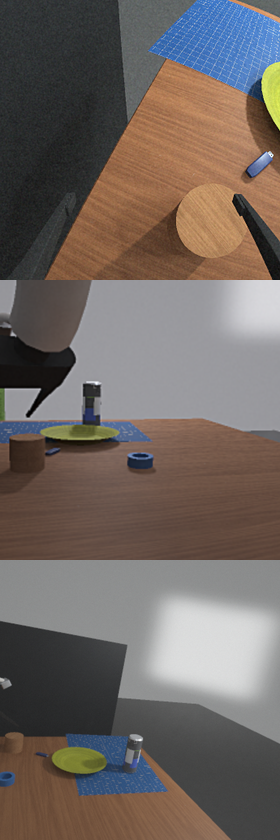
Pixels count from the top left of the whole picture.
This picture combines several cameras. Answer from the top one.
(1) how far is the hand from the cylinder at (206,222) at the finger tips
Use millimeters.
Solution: 55
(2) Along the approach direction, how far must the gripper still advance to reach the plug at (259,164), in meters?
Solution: 0.095
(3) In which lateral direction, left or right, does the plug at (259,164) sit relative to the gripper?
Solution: right
